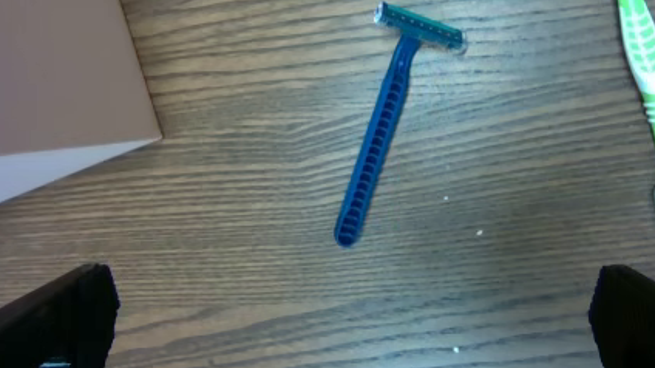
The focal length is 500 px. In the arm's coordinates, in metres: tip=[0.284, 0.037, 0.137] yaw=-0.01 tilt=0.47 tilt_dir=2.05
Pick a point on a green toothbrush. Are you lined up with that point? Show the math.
Green toothbrush: at (637, 27)
Spot straight below the gripper: (420, 180)
Offset right in the image ≈ 0.089 m
Offset up in the image ≈ 0.068 m
Image right, in the arm's axes = (cos(yaw), sin(yaw)) = (cos(-0.01), sin(-0.01)) = (1.000, -0.010)
Image up, in the arm's axes = (-sin(yaw), cos(yaw)) = (0.010, 1.000)
Move = offset right · image right + offset up · image up = 0.089 · (1.000, -0.010) + 0.068 · (0.010, 1.000) = (0.090, 0.067) m
New position = tip + move = (0.284, 0.037) + (0.090, 0.067) = (0.374, 0.104) m
Distance to move = √(0.090² + 0.067²) = 0.112 m
Lined up (within 0.02 m)? 0.112 ≥ 0.02, so no
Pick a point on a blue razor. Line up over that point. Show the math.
Blue razor: at (390, 129)
Spot straight below the gripper: (420, 180)
Offset right in the image ≈ -0.014 m
Offset up in the image ≈ 0.024 m
Image right, in the arm's axes = (cos(yaw), sin(yaw)) = (cos(-0.01), sin(-0.01)) = (1.000, -0.010)
Image up, in the arm's axes = (-sin(yaw), cos(yaw)) = (0.010, 1.000)
Move = offset right · image right + offset up · image up = -0.014 · (1.000, -0.010) + 0.024 · (0.010, 1.000) = (-0.014, 0.024) m
New position = tip + move = (0.284, 0.037) + (-0.014, 0.024) = (0.270, 0.061) m
Distance to move = √((-0.014)² + 0.024²) = 0.028 m
Lined up before the move (within 0.02 m)? 0.028 ≥ 0.02, so no
